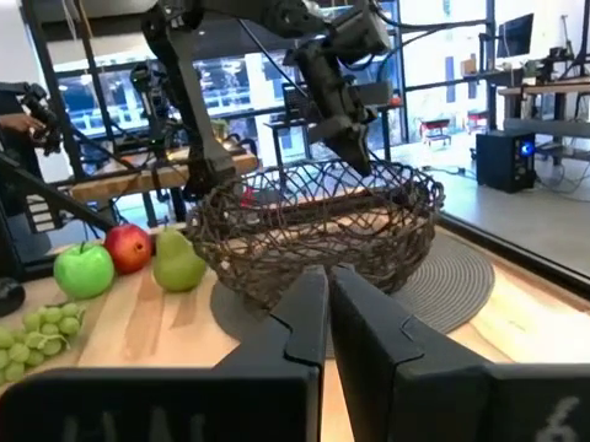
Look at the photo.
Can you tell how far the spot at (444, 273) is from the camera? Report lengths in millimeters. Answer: 515
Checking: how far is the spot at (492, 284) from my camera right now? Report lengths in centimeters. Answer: 47.5
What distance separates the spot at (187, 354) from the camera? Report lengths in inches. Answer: 16.9
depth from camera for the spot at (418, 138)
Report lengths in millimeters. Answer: 4551
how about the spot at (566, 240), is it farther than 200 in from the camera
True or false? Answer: false
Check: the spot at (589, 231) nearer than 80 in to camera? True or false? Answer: false
